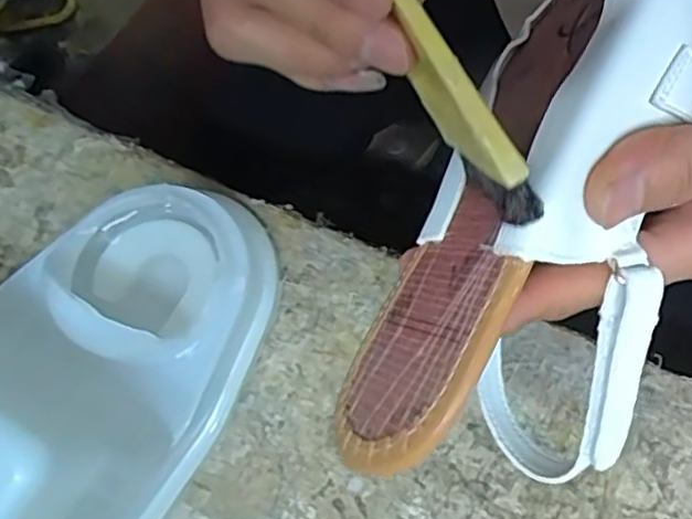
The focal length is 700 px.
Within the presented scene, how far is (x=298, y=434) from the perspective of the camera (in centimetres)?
33.4

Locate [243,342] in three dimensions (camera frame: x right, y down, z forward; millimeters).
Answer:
(-40, 33, 326)

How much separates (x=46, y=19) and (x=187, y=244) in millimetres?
592

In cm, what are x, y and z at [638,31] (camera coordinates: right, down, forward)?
(8.4, -6.5, 18.3)

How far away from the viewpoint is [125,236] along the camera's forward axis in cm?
33.3

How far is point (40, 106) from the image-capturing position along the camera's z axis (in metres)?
0.394

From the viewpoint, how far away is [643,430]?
303 mm

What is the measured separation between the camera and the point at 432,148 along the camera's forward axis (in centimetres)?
100.5

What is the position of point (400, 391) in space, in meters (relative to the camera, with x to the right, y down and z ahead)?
(0.016, 0.034, 0.192)

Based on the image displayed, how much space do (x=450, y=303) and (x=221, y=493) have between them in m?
0.185

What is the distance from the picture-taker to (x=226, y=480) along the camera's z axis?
13.26 inches

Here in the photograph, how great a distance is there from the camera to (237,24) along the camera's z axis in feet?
0.677

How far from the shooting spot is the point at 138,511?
1.062ft

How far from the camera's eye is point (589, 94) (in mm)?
180
